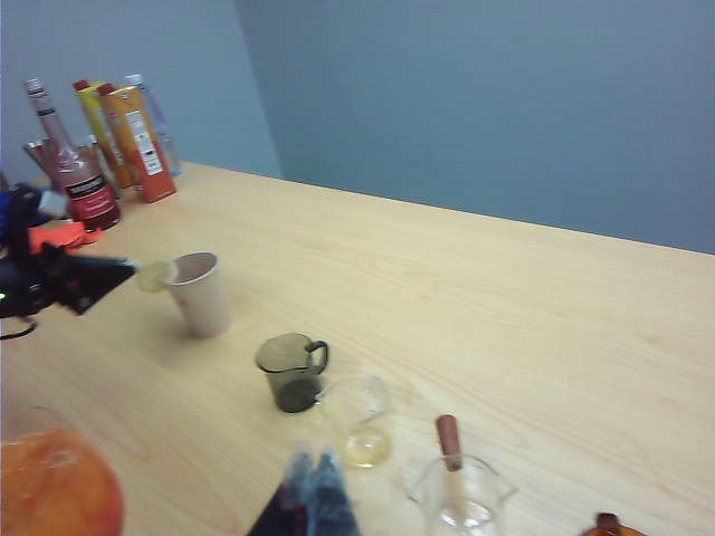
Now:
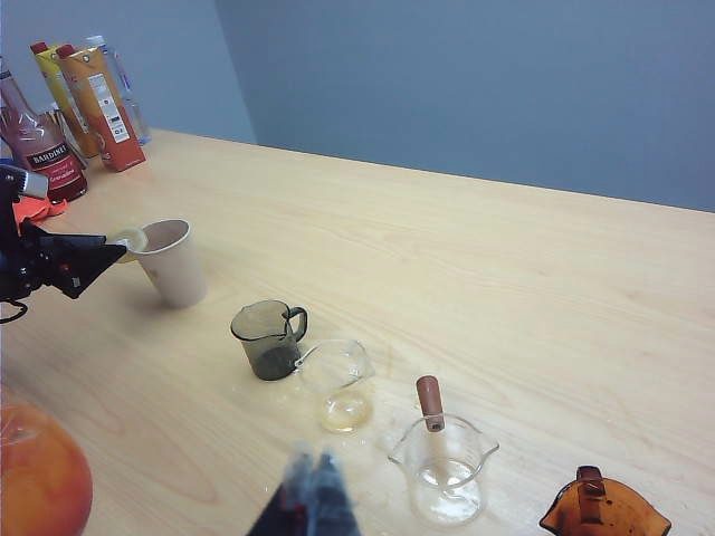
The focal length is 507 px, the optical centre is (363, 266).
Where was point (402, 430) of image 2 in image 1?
[421, 468]
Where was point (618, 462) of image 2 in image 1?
[636, 510]
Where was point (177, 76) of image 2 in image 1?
[208, 110]
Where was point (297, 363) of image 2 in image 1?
[318, 396]
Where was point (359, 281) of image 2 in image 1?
[380, 317]
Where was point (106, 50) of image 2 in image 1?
[143, 88]
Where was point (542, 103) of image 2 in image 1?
[563, 143]
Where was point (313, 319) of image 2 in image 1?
[334, 353]
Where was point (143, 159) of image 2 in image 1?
[174, 191]
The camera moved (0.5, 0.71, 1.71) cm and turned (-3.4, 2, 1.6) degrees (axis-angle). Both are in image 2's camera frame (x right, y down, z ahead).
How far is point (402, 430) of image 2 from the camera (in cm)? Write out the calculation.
Same point in image 1: (421, 468)
Lens distortion: small
With the camera's turn undone = (421, 468) rotated by (3.4, -2, -1.6) degrees = (407, 432)
Parallax in x = 407 - 402 = 5 px, too small to triangulate
Estimated depth ≈ 44.0 cm
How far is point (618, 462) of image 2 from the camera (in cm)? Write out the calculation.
Same point in image 1: (636, 510)
Lens distortion: small
With the camera's turn undone = (636, 510) rotated by (3.4, -2, -1.6) degrees = (613, 463)
Parallax in x = 613 - 618 = -5 px, too small to triangulate
Estimated depth ≈ 38.7 cm
